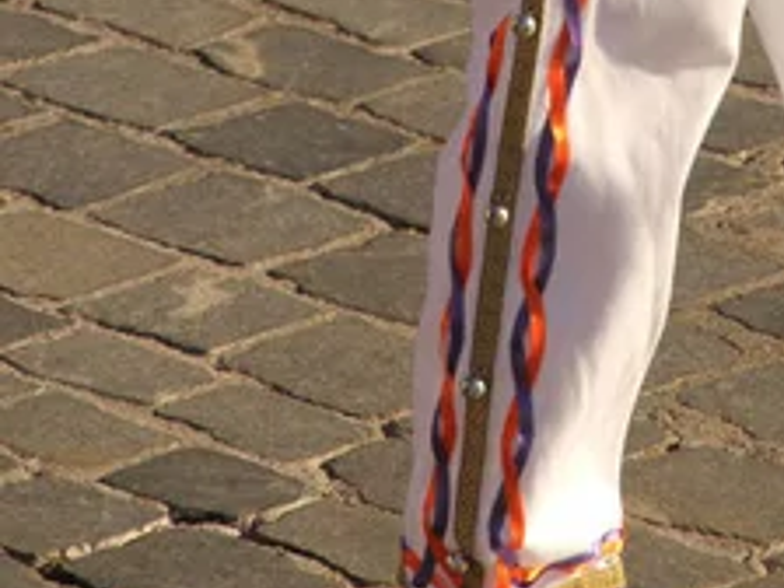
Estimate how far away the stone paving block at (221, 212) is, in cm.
803.8
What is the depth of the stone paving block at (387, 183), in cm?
816.5
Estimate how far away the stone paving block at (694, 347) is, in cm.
754.2
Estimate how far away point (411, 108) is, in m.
8.520
